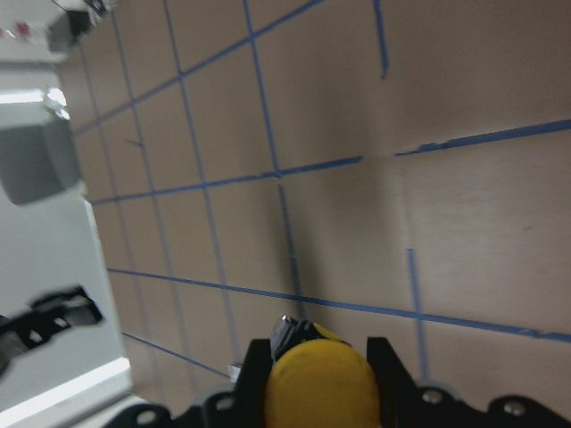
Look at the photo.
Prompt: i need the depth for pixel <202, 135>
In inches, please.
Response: Roughly 34.3 in from the viewpoint.

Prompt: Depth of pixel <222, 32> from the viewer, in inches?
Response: Approximately 29.1 in.

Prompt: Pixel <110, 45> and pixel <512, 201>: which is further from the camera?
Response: Pixel <110, 45> lies farther out.

